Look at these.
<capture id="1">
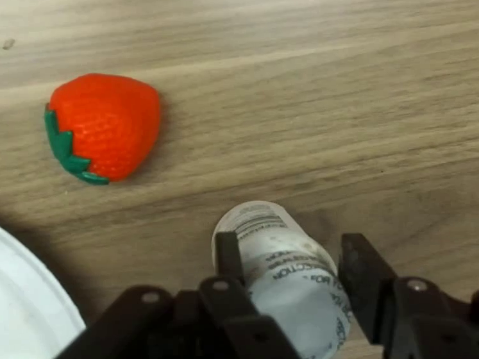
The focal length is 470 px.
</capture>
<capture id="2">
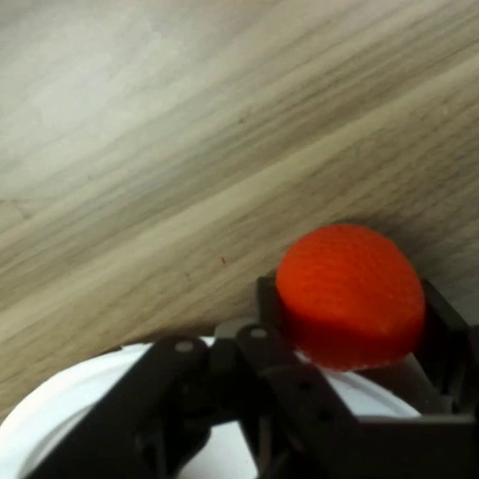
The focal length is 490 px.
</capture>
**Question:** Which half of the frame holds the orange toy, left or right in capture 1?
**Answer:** Left.

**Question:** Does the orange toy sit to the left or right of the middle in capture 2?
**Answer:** Right.

